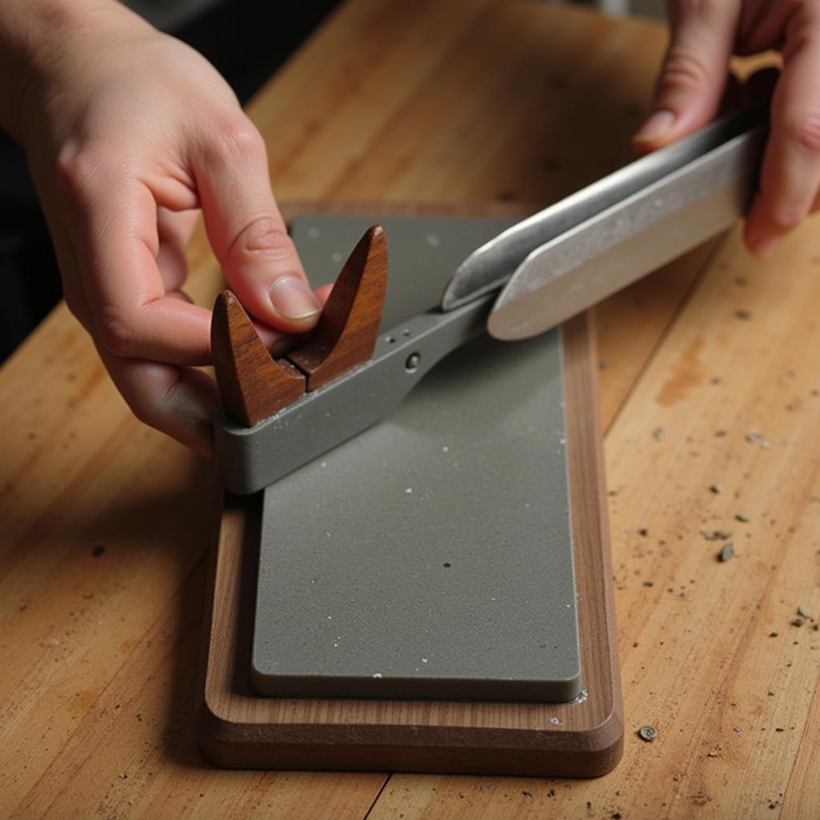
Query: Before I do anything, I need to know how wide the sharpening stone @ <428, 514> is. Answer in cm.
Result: 7.4cm
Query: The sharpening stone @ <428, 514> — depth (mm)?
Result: 432mm
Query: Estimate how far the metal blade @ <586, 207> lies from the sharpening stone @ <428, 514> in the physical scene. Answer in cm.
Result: 9.9cm
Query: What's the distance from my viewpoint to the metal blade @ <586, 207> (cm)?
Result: 47.2cm
